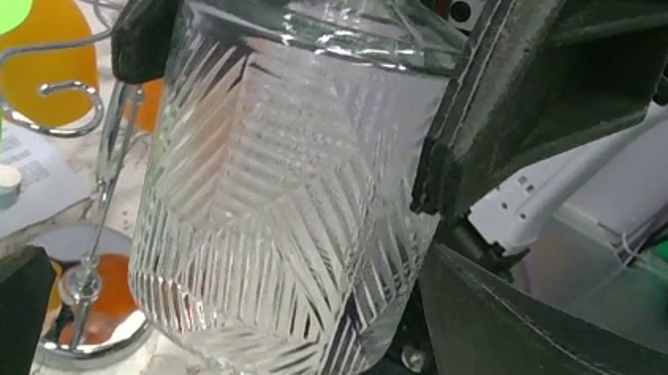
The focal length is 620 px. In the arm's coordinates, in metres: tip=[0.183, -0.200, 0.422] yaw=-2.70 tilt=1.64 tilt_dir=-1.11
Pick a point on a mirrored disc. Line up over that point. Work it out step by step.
Mirrored disc: pixel (92, 317)
Going straight down, the gripper lands at: (235, 260)
Offset right in the picture: about -0.032 m
Offset up in the picture: about 0.203 m (measured parallel to the ground, though from here the point appears below the landing spot)
Picture right, in the arm's axes = (cos(yaw), sin(yaw)) = (cos(-2.70), sin(-2.70)) = (-0.904, -0.427)
Picture up, in the arm's axes = (-sin(yaw), cos(yaw)) = (0.427, -0.904)
Move = offset right * picture right + offset up * picture up = -0.032 * (-0.904, -0.427) + 0.203 * (0.427, -0.904) = (0.116, -0.170) m
New position = tip + move = (0.183, -0.200) + (0.116, -0.170) = (0.299, -0.370) m
Distance to move = sqrt(0.116^2 + (-0.170)^2) = 0.206 m
Lined up already (within 0.02 m)? 0.206 >= 0.02, so no
